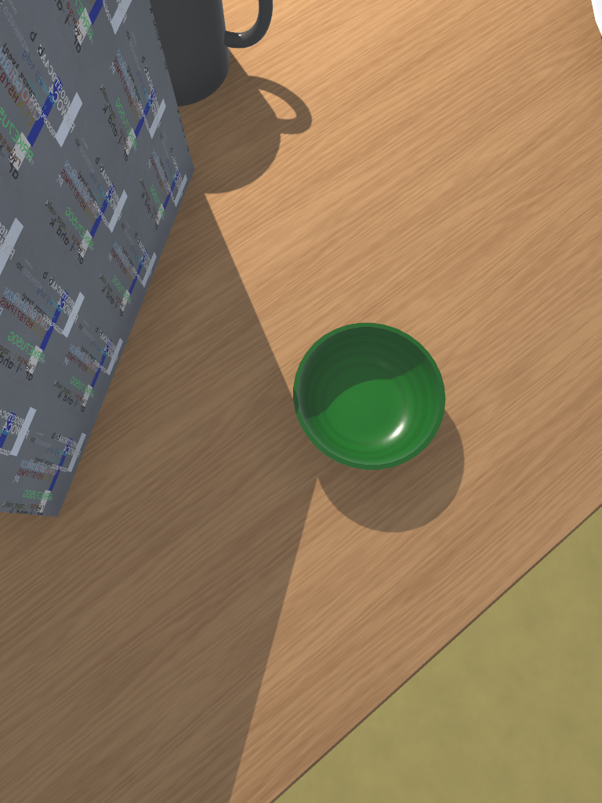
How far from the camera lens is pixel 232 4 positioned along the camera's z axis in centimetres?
42.6

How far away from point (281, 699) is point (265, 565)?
0.074 m

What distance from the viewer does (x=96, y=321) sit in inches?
11.74

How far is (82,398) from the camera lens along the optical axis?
308mm

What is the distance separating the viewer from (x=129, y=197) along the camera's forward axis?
29.8 centimetres

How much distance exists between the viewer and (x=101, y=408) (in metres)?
0.337

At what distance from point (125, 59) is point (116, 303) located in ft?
0.422

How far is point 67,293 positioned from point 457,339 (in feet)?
0.804

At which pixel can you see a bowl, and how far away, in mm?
(369, 396), 338 mm

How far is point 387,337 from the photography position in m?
0.330

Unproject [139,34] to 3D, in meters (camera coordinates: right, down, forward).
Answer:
(-0.082, -0.187, 0.262)

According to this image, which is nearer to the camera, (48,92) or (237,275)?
(48,92)

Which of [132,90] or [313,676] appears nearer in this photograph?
[132,90]

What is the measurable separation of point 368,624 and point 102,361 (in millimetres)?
228

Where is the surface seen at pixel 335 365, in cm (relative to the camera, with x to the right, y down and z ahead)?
(2.3, -2.4, 34.0)

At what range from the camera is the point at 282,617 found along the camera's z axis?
30.6 centimetres

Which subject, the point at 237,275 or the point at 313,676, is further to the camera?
the point at 237,275

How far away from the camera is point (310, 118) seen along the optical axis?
1.306ft
